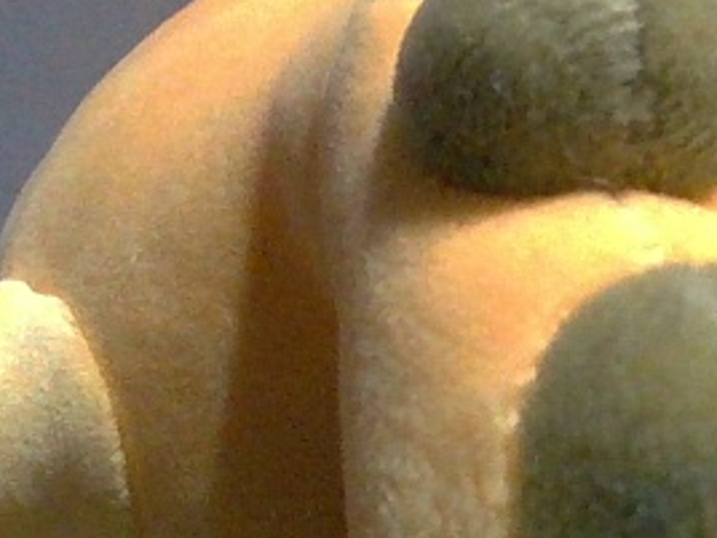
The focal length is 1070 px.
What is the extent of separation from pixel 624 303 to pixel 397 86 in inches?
0.85

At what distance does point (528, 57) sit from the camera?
6.3 cm

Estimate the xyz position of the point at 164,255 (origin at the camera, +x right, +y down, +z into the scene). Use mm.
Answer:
(-23, -2, 132)

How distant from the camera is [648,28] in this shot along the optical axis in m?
0.064

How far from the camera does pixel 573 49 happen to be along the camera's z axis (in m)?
0.063

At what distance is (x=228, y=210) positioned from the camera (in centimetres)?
12.7

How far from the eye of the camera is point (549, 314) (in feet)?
0.204

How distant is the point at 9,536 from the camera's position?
138 mm

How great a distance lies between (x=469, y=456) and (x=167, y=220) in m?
0.079

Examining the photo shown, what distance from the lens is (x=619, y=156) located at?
0.211 ft

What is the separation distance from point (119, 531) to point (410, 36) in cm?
9.1

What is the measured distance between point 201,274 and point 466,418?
0.235 ft

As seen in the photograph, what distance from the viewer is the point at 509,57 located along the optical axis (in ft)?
0.208

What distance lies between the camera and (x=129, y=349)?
0.443 ft

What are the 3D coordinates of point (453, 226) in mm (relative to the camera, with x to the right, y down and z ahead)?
(6, -3, 67)

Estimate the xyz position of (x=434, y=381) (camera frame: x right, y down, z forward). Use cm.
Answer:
(0.5, 0.7, 6.4)

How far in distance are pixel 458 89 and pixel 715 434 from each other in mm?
26
